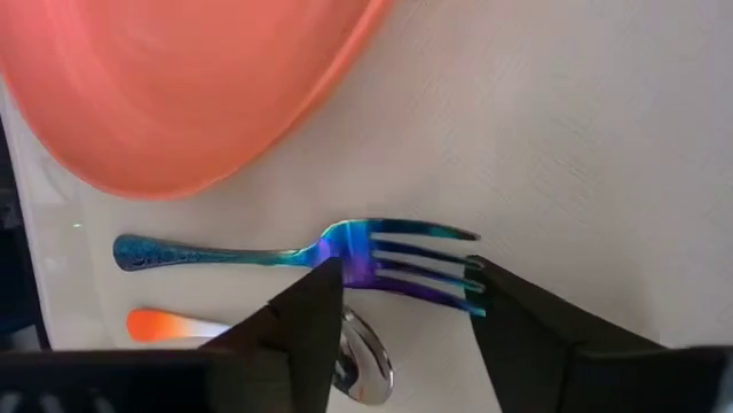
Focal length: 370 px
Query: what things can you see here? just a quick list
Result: fork, spoon, orange dish, black gripper fingers
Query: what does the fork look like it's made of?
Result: shiny metal
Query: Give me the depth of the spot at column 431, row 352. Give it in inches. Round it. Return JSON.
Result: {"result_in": 5}
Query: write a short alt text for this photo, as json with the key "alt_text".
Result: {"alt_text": "a gripper over a pale surface with a shiny blue and purple fork, a spoon and an orange dish"}
